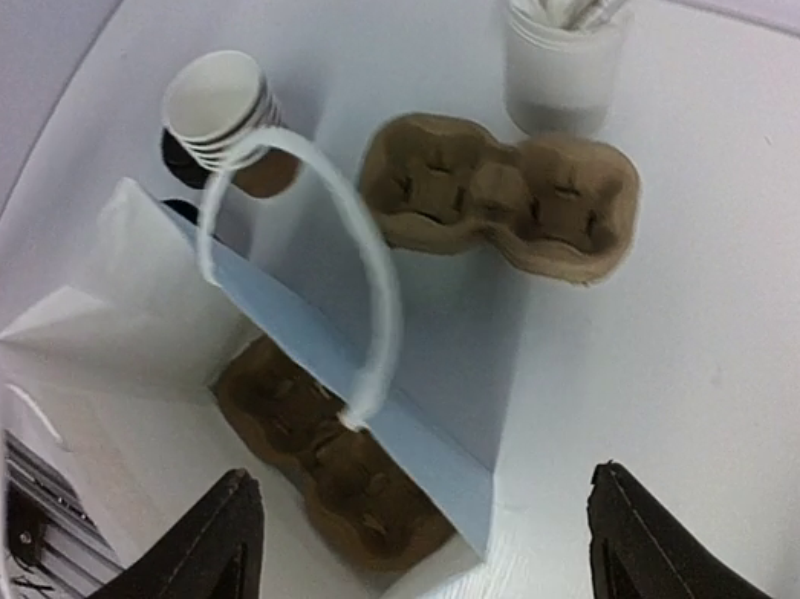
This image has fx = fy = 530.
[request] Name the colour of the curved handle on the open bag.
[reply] White
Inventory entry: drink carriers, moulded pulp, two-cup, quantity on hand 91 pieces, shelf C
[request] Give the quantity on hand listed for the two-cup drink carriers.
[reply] 91 pieces
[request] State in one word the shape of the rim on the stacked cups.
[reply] Round
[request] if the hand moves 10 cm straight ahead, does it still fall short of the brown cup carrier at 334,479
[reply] yep
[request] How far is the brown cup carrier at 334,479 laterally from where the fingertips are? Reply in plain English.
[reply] The sideways correction needed to align the end effector with the brown cup carrier at 334,479 is 6.7 cm left.
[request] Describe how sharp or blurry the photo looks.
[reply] Somewhat blurry and soft
